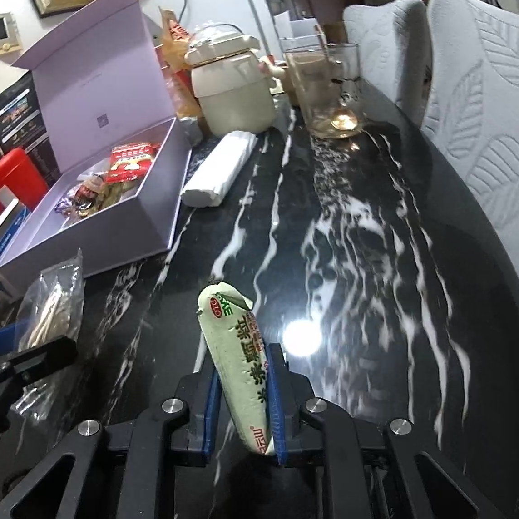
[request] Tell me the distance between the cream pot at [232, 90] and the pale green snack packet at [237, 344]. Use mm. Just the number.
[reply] 310
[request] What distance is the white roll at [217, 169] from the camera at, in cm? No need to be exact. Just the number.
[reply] 26
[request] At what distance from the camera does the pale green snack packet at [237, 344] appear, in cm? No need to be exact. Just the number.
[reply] 10
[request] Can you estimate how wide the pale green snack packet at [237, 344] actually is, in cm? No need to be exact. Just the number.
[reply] 2
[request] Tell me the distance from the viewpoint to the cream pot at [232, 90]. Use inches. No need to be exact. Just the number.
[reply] 11
